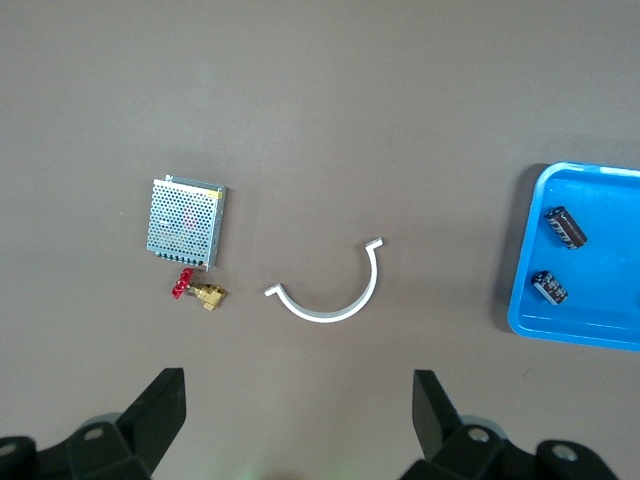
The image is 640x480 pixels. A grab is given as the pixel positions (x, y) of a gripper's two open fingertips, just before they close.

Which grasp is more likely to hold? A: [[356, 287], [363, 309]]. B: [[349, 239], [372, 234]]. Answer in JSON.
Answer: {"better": "A", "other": "finger_hits_object"}

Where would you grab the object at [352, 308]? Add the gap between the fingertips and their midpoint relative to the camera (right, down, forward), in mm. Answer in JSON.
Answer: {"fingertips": [[337, 296], [351, 324]], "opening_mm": 51, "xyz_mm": [34, 106, 620]}

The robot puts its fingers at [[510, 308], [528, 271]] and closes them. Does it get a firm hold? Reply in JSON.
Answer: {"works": false, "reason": "slips"}

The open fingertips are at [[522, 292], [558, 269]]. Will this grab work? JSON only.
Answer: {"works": true}

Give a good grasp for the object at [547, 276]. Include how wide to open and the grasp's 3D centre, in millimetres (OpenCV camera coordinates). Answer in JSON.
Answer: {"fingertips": [[531, 295], [557, 274]], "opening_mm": 49, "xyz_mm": [339, 63, 591]}

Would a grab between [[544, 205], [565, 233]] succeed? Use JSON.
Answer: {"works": false, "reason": "finger_hits_object"}

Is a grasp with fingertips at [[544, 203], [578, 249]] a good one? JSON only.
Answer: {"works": true}

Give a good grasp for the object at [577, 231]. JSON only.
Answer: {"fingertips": [[546, 236], [574, 217]]}

